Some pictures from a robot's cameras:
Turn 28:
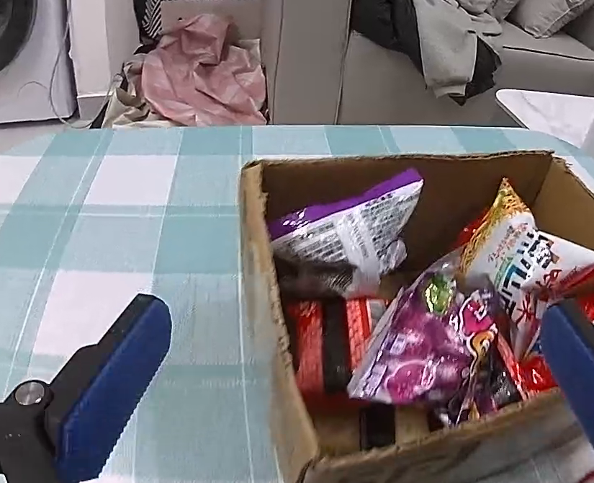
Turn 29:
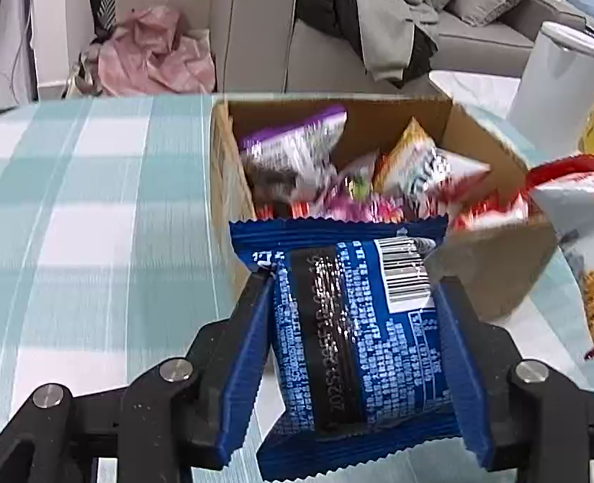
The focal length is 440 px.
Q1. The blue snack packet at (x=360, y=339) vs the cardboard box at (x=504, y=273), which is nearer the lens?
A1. the blue snack packet

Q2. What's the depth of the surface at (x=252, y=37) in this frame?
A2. 131.4 cm

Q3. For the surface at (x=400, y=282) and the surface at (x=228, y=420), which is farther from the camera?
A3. the surface at (x=400, y=282)

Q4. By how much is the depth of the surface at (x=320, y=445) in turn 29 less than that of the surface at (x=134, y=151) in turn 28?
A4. 33.7 cm

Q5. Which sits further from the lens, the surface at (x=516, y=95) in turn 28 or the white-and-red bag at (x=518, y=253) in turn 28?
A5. the surface at (x=516, y=95) in turn 28

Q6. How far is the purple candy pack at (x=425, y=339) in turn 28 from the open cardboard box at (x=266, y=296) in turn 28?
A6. 7.7 cm

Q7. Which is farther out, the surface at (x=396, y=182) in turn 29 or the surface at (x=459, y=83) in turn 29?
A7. the surface at (x=459, y=83) in turn 29

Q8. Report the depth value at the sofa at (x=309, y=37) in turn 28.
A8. 121.0 cm

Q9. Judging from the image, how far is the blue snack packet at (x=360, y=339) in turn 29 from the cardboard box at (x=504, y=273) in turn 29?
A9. 21.0 cm

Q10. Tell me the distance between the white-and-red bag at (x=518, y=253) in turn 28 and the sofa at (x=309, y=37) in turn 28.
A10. 115.6 cm

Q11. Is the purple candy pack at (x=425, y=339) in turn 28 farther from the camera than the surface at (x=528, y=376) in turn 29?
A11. yep

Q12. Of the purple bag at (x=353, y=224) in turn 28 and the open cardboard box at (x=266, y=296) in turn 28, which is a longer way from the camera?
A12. the purple bag

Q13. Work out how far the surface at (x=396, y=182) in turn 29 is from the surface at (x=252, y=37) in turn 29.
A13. 116.9 cm

